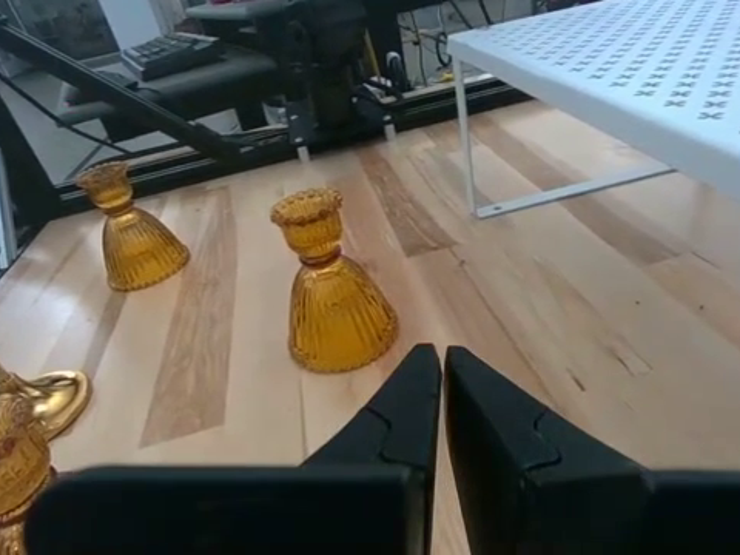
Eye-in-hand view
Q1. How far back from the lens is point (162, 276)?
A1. approximately 41.7 centimetres

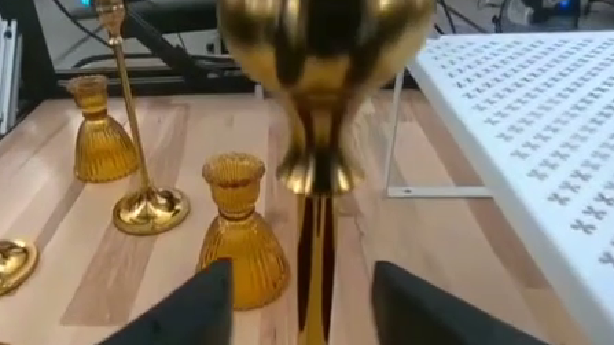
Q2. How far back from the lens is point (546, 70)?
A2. approximately 28.1 centimetres

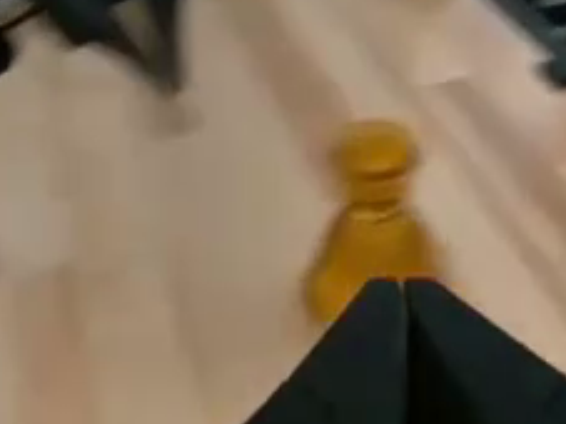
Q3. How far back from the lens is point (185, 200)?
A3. approximately 49.2 centimetres

